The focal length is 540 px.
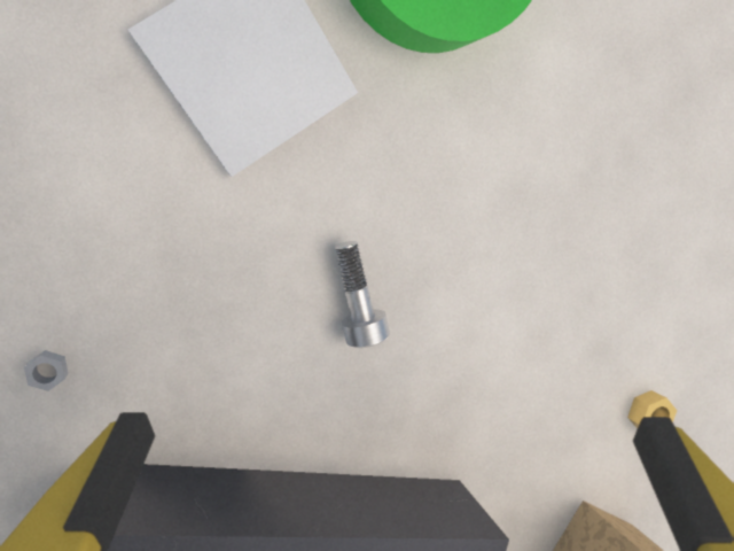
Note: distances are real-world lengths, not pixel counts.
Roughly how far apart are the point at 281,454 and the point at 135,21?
0.143 meters

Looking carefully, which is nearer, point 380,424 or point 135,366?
point 135,366

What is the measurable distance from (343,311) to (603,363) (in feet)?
0.378

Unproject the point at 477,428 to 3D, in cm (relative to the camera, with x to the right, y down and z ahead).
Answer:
(4.3, 6.0, 21.3)

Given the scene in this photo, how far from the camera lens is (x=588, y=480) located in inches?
9.25

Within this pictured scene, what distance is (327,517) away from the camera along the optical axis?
6.69 inches

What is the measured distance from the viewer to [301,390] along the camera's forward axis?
188 mm

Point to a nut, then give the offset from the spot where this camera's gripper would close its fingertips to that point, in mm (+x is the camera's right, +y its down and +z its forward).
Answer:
(41, 380), offset (-100, -1, 45)

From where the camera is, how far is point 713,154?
0.221 m

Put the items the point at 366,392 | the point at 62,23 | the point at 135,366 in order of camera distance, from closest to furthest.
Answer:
1. the point at 62,23
2. the point at 135,366
3. the point at 366,392

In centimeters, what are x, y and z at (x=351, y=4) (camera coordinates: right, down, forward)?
(-0.5, -8.4, 16.8)

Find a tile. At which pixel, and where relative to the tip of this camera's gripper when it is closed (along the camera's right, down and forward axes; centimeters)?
(244, 71), offset (-4.0, -9.1, 4.3)

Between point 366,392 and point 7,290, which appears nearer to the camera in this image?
point 7,290

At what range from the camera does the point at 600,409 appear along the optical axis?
0.752ft

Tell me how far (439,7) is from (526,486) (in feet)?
0.602

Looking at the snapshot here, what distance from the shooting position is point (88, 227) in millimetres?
158

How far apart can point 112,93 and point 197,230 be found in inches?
1.75

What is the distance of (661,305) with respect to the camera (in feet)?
0.749

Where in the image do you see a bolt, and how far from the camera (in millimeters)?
(362, 316), 177 millimeters

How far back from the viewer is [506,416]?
0.215 meters
